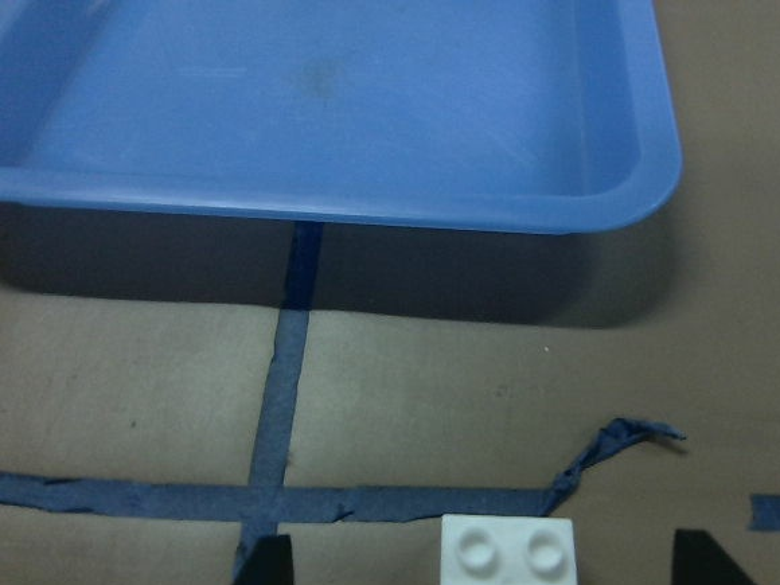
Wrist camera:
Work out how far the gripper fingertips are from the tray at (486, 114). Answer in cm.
About 17.6 cm.
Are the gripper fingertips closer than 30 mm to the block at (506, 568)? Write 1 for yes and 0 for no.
1
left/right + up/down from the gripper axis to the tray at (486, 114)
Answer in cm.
Right by 1.0 cm, up by 13.5 cm.
